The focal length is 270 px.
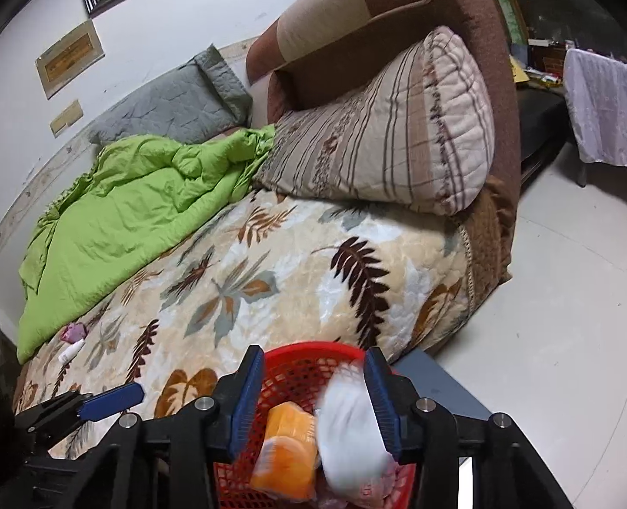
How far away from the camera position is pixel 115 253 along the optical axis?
67.1 cm

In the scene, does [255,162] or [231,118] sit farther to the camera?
[231,118]

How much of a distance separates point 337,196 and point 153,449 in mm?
448

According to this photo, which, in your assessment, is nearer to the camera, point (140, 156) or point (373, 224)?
point (373, 224)

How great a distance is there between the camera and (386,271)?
31.6cm

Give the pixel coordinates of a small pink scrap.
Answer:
(73, 332)

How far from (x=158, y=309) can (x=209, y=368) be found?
0.746ft

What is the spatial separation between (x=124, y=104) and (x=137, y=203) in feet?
1.482

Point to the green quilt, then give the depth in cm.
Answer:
(135, 209), 72.3 cm

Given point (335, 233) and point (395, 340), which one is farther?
point (335, 233)

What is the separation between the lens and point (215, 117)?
894mm

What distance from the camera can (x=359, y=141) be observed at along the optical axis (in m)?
0.406

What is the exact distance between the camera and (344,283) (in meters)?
0.318

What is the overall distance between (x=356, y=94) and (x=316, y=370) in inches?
23.30

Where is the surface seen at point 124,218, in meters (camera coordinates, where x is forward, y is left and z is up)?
(0.709, 0.613, 0.136)

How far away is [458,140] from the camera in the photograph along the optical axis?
280 millimetres

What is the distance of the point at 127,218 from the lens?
2.334 ft

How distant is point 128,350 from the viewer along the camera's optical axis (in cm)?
36.1

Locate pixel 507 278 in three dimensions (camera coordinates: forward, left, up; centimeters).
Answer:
(42.9, -38.7, -3.7)
